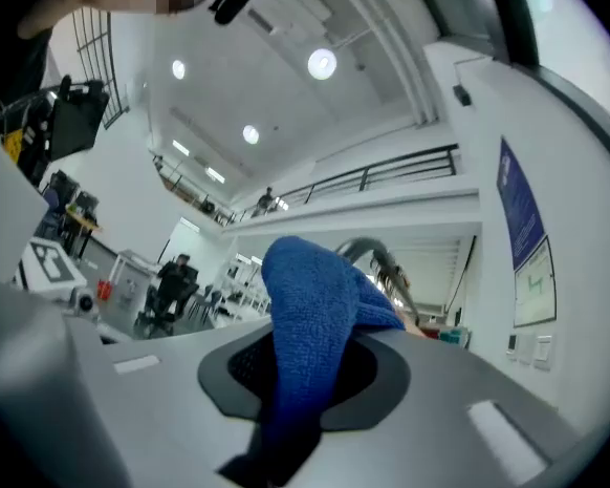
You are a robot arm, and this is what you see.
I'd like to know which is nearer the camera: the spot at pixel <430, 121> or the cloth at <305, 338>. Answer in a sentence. Looking at the spot at pixel <430, 121> and the cloth at <305, 338>, the camera sits closer to the cloth at <305, 338>.
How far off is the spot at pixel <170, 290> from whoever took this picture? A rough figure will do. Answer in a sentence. The estimated depth of the spot at pixel <170, 290> from the camera is 1.8 meters.
